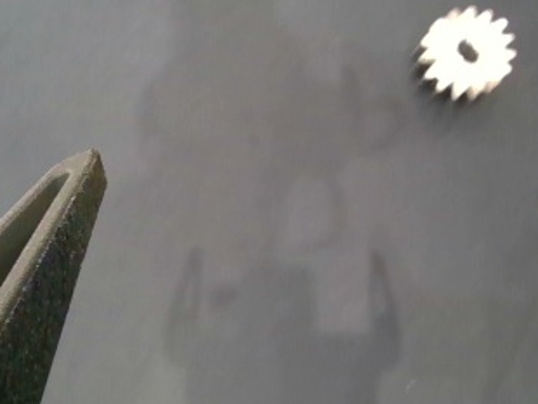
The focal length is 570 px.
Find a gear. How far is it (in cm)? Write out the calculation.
Position in the image: (467, 56)
Endpoints: (436, 21), (497, 82)
Span in the image = √((497 - 436)² + (82 - 21)²) = 86 px
Physical span ≈ 4.9 cm
Distance = focal length × physical span / span in the image = 570 × 4.9 / 86 = 32.5 cm
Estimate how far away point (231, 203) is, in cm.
33.6
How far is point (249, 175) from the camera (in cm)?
33.8
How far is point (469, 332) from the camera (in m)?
0.331
